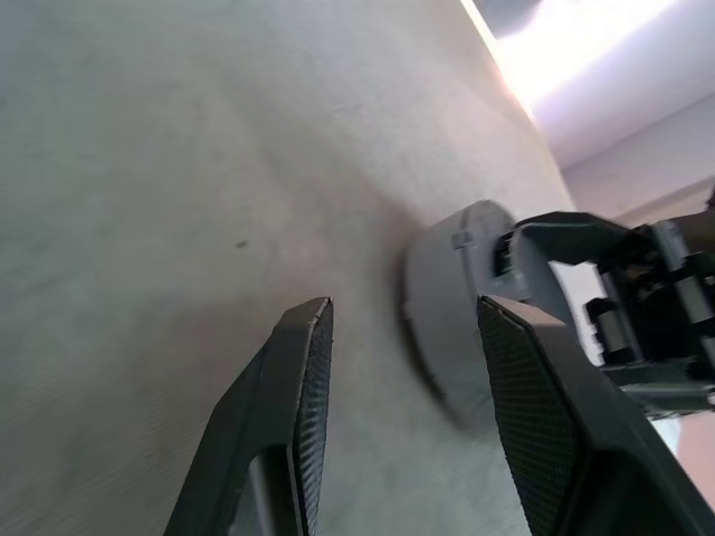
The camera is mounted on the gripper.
What's the depth of the spot at pixel [24, 149] in this frame? (in inches) Reply in plain English.
The camera sees the spot at pixel [24, 149] at a depth of 3.9 in.
Which one is more distant from the lens: the spot at pixel [265, 354] or the spot at pixel [255, 25]? Reply in plain English.
Of the spot at pixel [265, 354] and the spot at pixel [255, 25], the more remote from the camera is the spot at pixel [255, 25].
Give me the direct distance from the spot at pixel [324, 204] to the spot at pixel [255, 25]. (in inches) Reply in plain English.
Measured point to point, the spot at pixel [324, 204] and the spot at pixel [255, 25] are 3.6 in apart.
